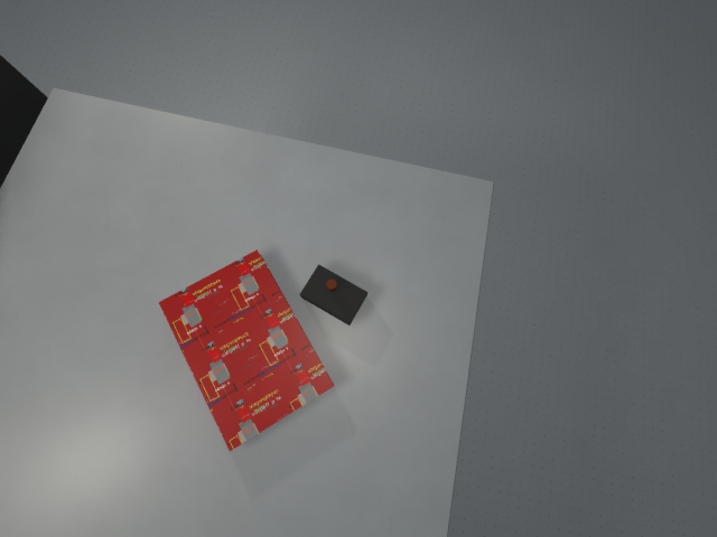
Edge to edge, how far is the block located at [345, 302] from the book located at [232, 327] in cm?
1.7 centimetres
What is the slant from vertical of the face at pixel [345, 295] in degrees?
90 deg
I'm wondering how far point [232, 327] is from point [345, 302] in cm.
13.3 centimetres
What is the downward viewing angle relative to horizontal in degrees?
75 deg
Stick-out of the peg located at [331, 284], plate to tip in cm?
1.6 centimetres
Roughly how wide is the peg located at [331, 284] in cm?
1.2 centimetres
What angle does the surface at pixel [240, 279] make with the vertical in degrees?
90 deg
